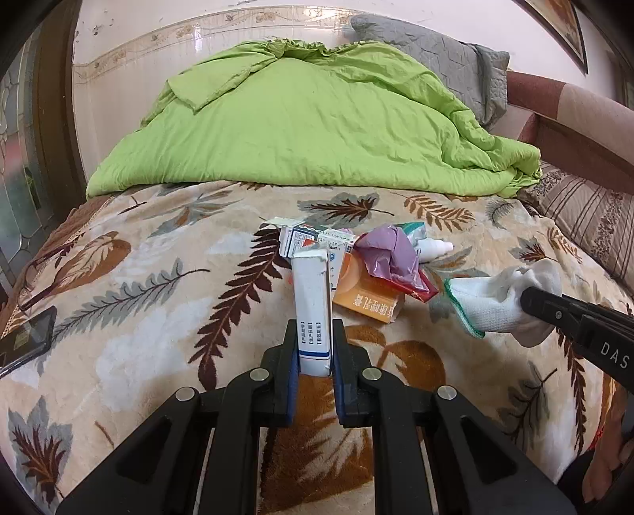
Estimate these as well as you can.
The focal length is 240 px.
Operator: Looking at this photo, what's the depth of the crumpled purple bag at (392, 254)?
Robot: Approx. 7.5 inches
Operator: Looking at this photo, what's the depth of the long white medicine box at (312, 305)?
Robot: Approx. 3.5 inches
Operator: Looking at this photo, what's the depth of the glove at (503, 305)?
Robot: Approx. 5.3 inches
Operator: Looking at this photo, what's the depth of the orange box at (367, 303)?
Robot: Approx. 7.9 inches
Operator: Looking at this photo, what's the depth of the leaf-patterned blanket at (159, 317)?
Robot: Approx. 7.5 inches
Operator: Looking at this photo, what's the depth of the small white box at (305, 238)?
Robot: Approx. 10.0 inches
